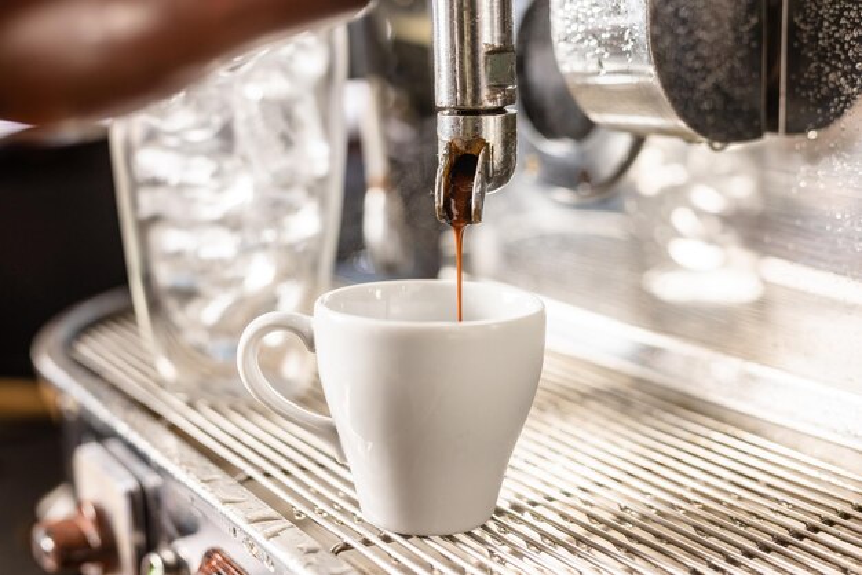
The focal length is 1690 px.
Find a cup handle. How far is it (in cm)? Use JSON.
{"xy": [267, 388], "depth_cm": 47.4}
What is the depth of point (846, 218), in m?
0.51
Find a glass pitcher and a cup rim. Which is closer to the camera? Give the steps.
Glass pitcher: pixel (234, 207), depth ≈ 60.3 cm
Cup rim: pixel (433, 323), depth ≈ 43.4 cm
Compare the depths: 43.4 < 60.3
Closer: cup rim
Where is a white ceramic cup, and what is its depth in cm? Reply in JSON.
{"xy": [415, 394], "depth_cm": 43.8}
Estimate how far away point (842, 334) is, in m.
0.51
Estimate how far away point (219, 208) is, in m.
0.60
